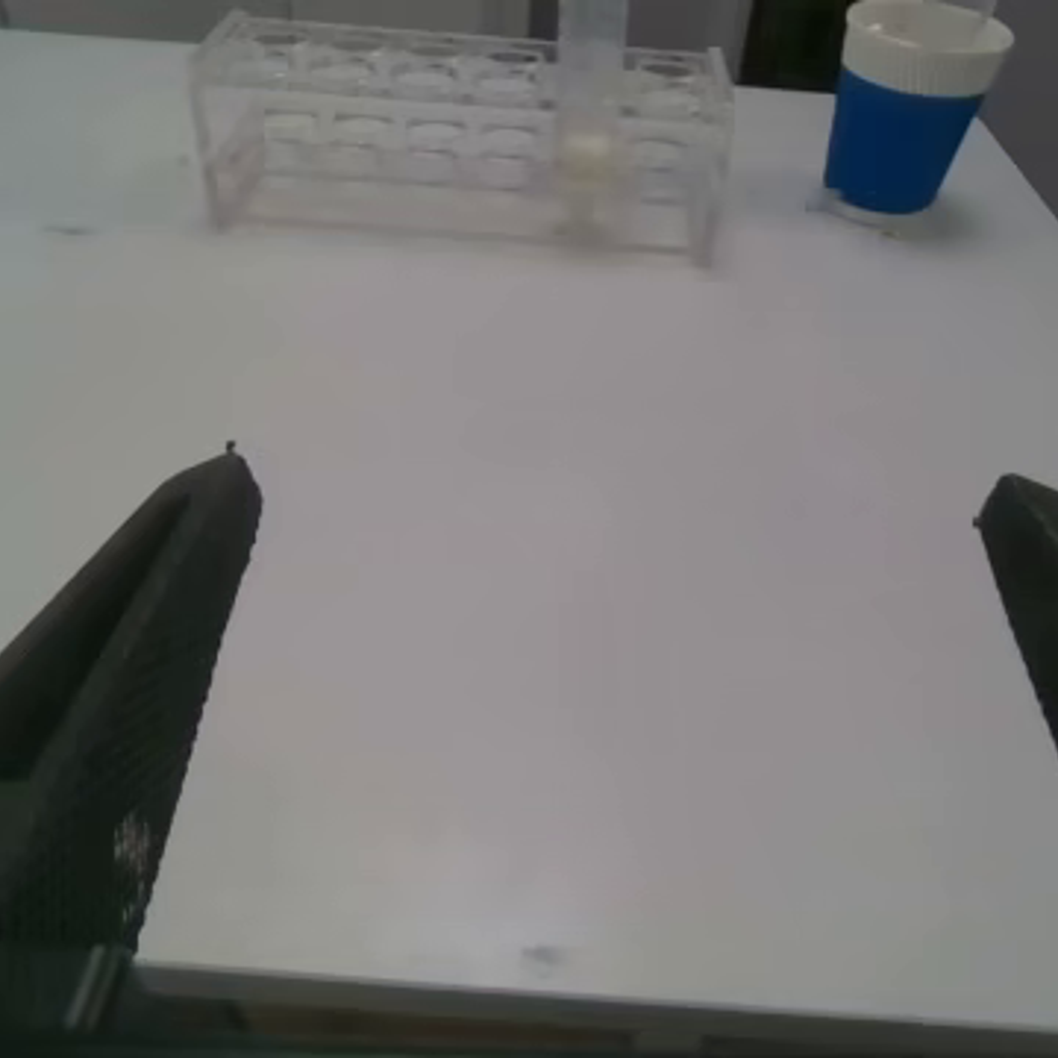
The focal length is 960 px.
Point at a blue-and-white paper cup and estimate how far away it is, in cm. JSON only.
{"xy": [921, 57], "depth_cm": 42.8}
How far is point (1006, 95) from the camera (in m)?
1.419
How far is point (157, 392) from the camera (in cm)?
35.8
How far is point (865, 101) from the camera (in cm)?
45.2
